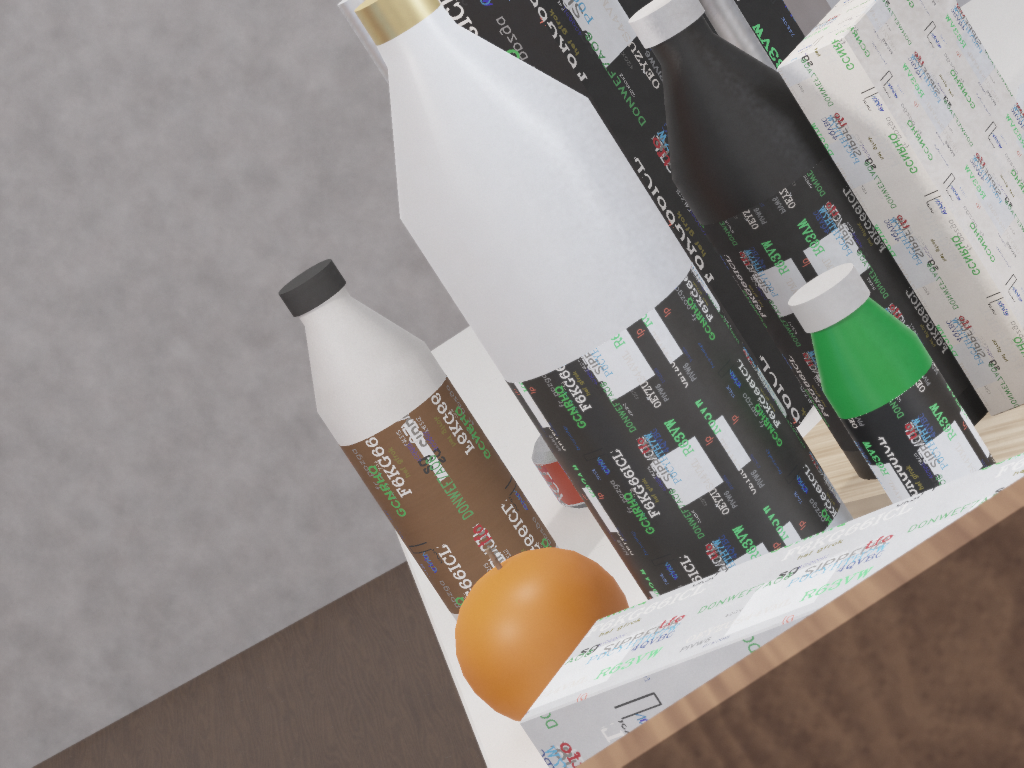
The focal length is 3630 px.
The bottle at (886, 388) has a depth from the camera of one hundred forty-two centimetres.
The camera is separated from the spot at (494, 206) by one hundred thirty-nine centimetres.
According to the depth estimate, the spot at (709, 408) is one hundred forty-two centimetres from the camera.
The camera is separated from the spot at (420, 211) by one hundred forty-one centimetres.
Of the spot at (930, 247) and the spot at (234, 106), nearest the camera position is the spot at (930, 247).
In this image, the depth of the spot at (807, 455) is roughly one hundred forty-five centimetres.
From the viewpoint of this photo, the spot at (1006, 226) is one hundred fifty-three centimetres away.
